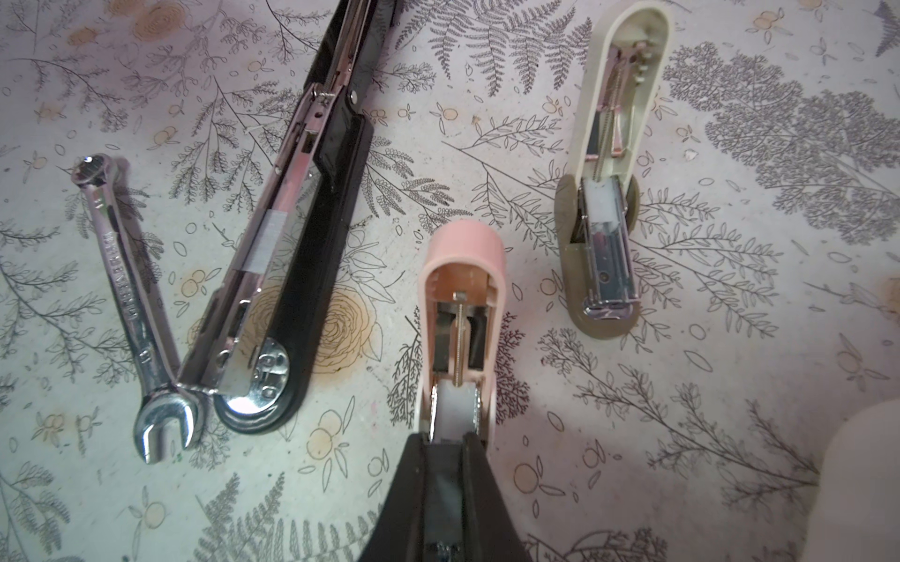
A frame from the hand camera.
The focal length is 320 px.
Query: Answer false or true: in the wrist camera view, the gripper is to the right of the stapler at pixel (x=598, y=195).
Result: False
Query: Using clock directions with 12 straight ahead, is the stapler nearer 3 o'clock or 9 o'clock for someone in front of the camera facing it?
Result: 9 o'clock
